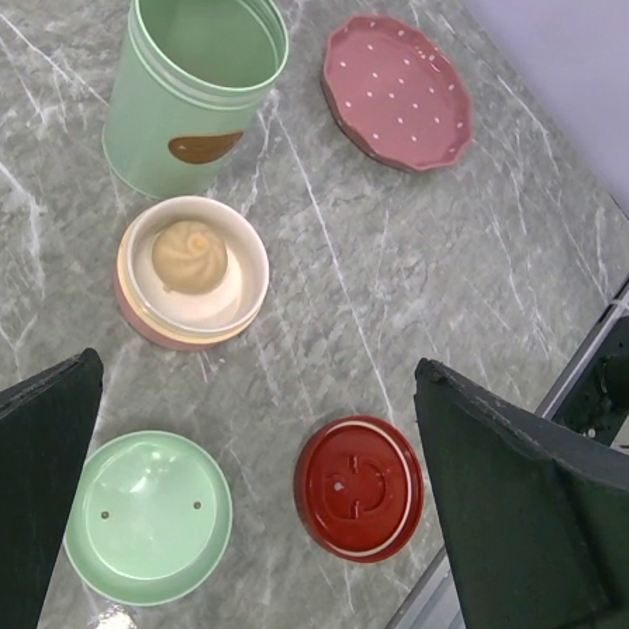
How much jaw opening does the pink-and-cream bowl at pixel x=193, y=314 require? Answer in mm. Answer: 116 millimetres
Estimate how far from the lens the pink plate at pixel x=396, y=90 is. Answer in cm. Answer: 61.9 centimetres
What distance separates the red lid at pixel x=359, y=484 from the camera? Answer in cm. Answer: 46.6 centimetres
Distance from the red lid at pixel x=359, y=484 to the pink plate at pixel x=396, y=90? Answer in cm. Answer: 42.7 centimetres
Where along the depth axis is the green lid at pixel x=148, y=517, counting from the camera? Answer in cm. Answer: 39.0 centimetres
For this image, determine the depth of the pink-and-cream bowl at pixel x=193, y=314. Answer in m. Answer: 0.434 metres
